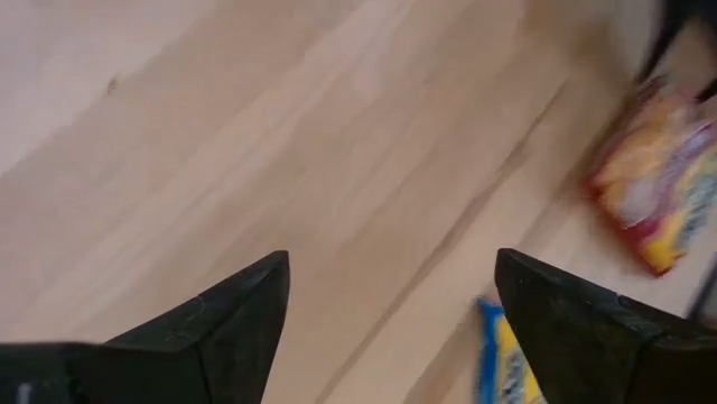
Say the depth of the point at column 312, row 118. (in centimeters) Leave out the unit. 21
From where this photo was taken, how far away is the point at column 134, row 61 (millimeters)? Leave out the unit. 179
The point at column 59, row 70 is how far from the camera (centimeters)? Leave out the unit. 17
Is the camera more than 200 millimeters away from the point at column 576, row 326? no
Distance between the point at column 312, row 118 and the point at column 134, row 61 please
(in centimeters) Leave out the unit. 9
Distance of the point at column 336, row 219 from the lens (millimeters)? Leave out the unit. 214
